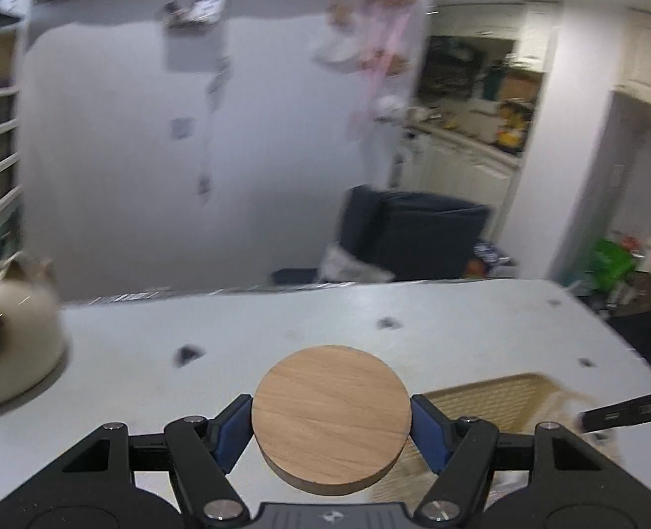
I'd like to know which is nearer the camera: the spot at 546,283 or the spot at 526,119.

the spot at 546,283

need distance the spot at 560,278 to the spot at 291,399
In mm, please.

~2051 mm

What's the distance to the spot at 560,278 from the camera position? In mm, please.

~1724 mm

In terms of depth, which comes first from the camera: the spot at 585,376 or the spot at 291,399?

the spot at 291,399

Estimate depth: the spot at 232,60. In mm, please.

~834 mm

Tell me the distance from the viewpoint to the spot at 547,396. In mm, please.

~278 mm

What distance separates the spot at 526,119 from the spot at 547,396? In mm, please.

~2143 mm

